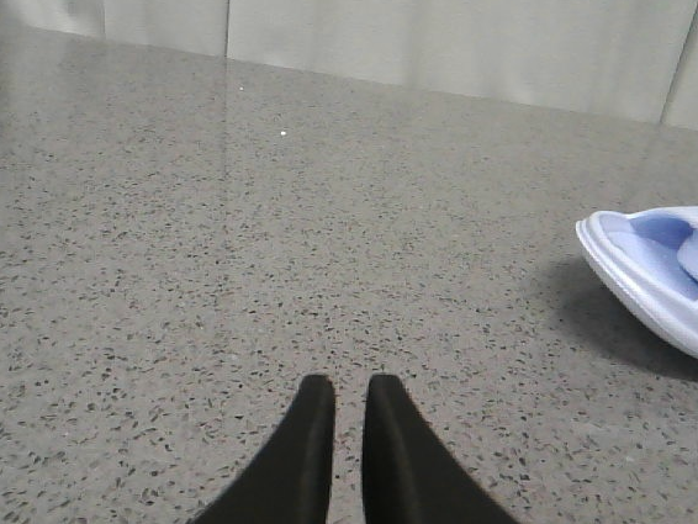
Q: Of the two, point (165, 301) and point (143, 388), which one is farther back?
A: Point (165, 301)
Q: Of the two, point (345, 202) and point (69, 400), which one is farther back?
A: Point (345, 202)
Q: Of the two, point (160, 19) and point (221, 439), which one is farther back?
A: Point (160, 19)
